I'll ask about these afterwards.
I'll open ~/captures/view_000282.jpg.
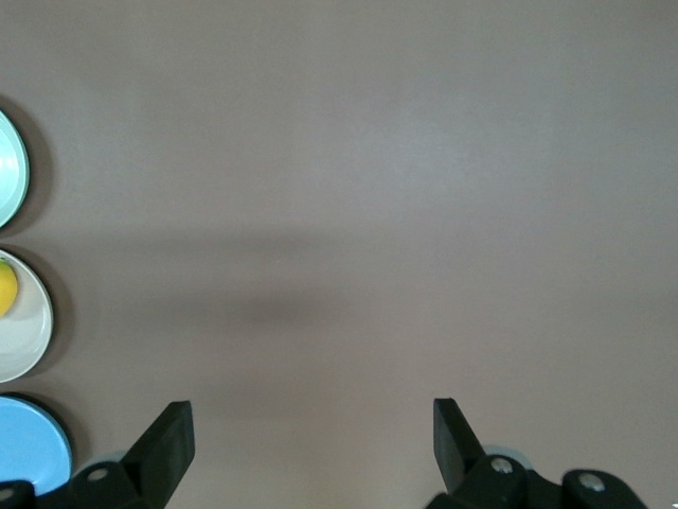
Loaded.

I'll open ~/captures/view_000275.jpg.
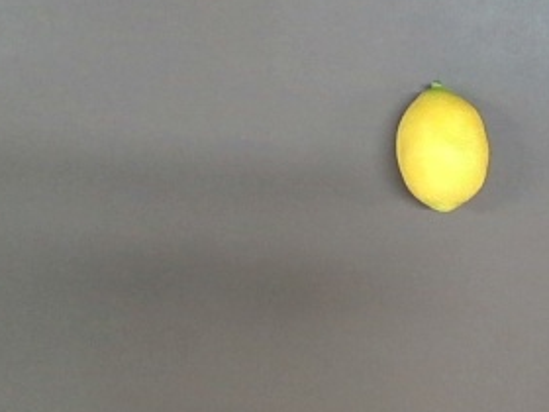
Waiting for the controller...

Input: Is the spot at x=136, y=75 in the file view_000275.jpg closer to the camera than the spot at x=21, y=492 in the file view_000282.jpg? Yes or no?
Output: no
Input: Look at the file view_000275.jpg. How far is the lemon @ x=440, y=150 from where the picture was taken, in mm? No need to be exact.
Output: 502
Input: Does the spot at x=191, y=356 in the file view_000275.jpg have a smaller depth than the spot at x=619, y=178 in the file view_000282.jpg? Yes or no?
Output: no
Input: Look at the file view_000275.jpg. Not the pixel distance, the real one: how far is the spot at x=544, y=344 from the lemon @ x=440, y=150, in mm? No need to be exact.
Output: 189
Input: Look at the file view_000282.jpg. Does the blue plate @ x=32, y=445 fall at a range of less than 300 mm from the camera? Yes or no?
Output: no
